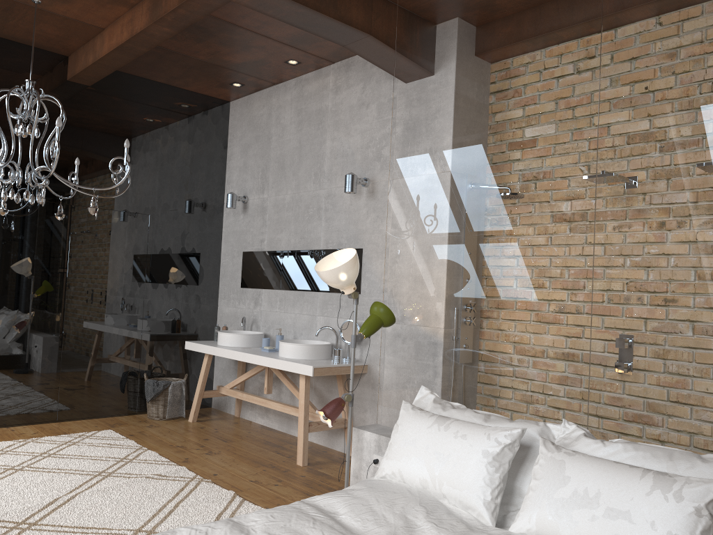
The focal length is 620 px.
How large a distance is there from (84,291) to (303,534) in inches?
168

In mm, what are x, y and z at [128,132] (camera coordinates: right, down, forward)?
(-2244, -1326, 6077)

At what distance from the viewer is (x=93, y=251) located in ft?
19.2

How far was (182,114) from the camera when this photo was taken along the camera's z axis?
21.2 feet

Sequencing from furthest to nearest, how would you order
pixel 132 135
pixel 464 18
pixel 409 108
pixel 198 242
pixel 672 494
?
pixel 198 242, pixel 132 135, pixel 409 108, pixel 464 18, pixel 672 494

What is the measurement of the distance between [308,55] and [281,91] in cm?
82

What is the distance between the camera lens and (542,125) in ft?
10.5

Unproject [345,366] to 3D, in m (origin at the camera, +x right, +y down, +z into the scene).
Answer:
(-0.09, 0.77, 4.79)

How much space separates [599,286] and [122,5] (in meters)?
3.91

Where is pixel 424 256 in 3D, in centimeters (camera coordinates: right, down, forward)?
(41, -7, 375)

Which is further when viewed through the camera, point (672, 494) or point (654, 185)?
point (654, 185)

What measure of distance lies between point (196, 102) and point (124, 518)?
4469 millimetres

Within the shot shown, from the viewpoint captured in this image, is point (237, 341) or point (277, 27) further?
point (237, 341)

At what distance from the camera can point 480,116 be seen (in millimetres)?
3501

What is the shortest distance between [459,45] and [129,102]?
12.3ft

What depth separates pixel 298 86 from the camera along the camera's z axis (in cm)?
591

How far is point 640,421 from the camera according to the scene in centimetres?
274

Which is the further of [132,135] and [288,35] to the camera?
[132,135]

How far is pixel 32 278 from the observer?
550 cm

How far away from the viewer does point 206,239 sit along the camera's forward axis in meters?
6.65

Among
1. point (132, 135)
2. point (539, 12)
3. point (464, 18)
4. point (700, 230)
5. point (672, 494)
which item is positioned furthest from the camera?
point (132, 135)

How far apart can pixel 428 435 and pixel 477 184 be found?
1.43m

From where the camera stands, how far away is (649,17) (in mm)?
2831
